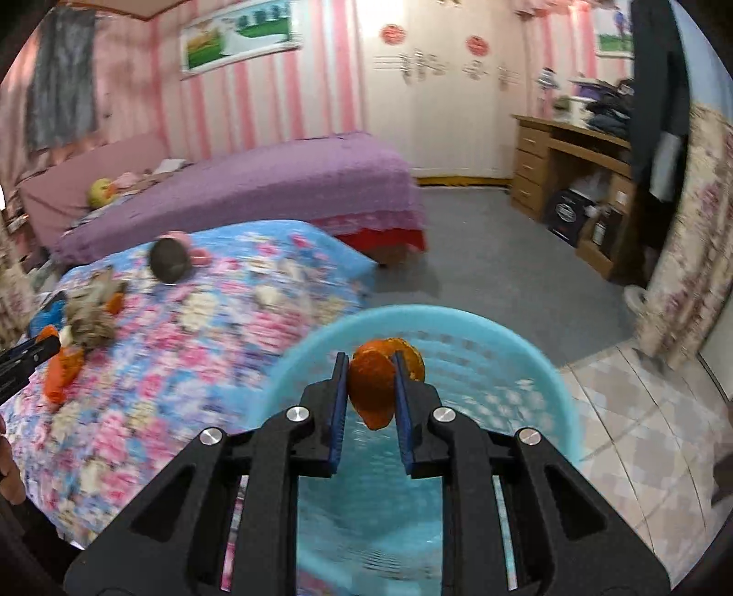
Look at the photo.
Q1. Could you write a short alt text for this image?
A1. A black gripper holds an orange-brown object over a light blue basket in a bedroom with pink striped walls.

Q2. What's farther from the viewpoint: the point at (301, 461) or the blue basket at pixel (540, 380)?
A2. Farther: the blue basket at pixel (540, 380)

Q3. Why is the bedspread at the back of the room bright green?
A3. The bedspread is actually purple, not green.

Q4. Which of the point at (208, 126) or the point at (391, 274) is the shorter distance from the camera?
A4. The point at (391, 274) is the nearer one.

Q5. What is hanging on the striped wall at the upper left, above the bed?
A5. It is a framed landscape picture with a lot of green in it.

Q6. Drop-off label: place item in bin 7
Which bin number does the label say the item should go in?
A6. The label says the item should go in bin 7.

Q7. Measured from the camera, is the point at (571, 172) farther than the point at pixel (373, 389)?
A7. Yes.

